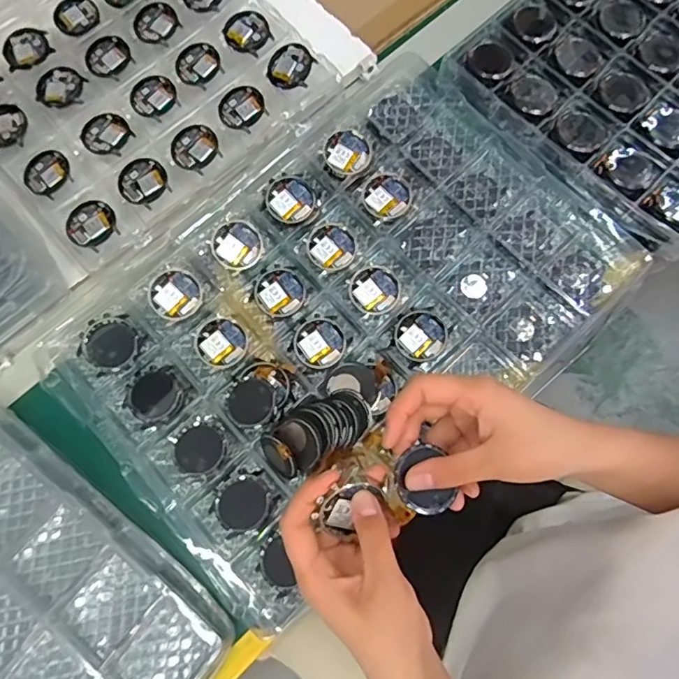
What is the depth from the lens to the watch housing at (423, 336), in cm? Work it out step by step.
Edge pixels: (393, 336), (446, 336)
Physical span across the view ~ 4.6 cm
Span in the image = 446 - 393 = 53 px
Focal length ~ 530 px
Depth = focal length * physical span / span in the image = 530 * 4.6 / 53 = 46.0 cm
